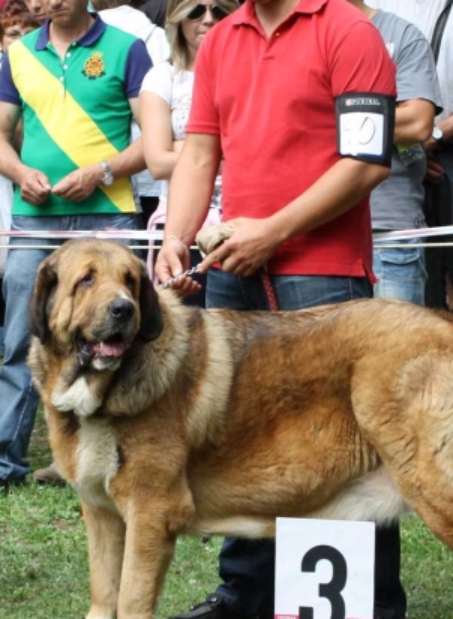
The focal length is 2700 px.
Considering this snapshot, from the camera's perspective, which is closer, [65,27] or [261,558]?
[261,558]

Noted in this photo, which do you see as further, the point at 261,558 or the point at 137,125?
the point at 137,125

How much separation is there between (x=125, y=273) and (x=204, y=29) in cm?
430

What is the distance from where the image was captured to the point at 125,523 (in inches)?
379

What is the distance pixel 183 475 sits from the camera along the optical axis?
922 centimetres

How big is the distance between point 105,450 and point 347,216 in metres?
1.30

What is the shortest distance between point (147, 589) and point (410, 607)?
193cm

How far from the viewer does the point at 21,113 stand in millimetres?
14891

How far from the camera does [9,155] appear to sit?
14.6 meters

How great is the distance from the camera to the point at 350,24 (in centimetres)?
930

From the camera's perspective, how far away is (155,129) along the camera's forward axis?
13645 mm

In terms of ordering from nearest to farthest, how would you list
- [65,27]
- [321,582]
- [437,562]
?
[321,582] < [437,562] < [65,27]

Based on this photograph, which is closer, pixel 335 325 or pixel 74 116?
pixel 335 325

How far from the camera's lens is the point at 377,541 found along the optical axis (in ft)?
33.1

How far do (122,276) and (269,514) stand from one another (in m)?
1.08

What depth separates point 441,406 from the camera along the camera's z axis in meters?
8.93

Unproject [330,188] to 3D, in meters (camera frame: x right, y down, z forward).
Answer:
(0.36, -0.42, 9.27)

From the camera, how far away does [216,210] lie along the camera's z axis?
13.0 meters

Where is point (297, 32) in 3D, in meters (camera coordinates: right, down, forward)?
(0.25, -0.97, 9.45)

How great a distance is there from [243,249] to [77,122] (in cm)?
519

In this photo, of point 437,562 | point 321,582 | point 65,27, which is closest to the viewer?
point 321,582

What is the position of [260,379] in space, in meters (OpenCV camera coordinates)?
(0.12, 0.24, 9.32)

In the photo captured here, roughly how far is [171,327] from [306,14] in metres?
1.19
